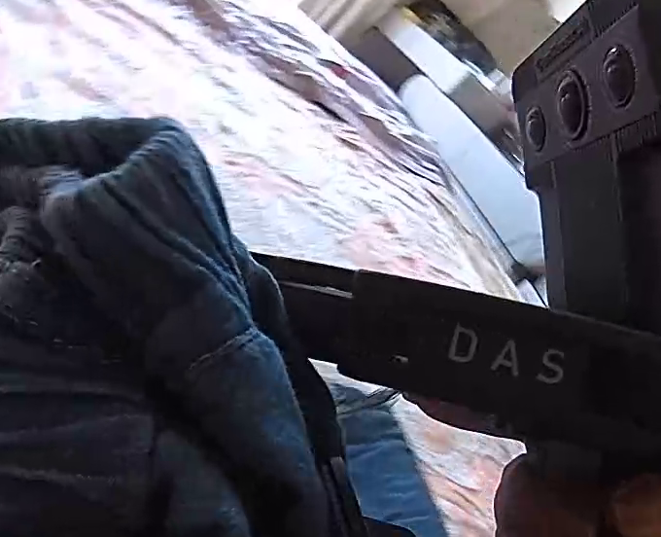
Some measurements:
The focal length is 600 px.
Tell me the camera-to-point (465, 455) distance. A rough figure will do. About 47 cm.
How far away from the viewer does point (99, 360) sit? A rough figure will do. About 8 cm.
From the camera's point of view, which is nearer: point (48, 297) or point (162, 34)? Point (48, 297).
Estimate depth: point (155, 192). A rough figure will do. About 9 cm.
